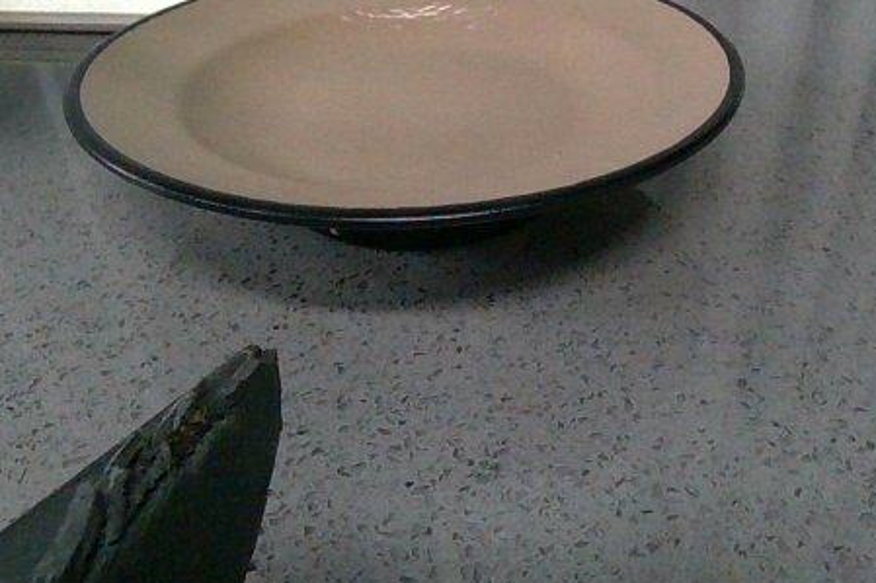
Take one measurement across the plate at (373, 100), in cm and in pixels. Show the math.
Physical size ≈ 20.3 cm
Edge pixels: (72, 132), (740, 67)
Size in pixels = √((740 - 72)² + (132 - 67)²) = 671 px
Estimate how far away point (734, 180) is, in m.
0.294
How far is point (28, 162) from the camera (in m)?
0.300
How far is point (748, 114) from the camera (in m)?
0.345
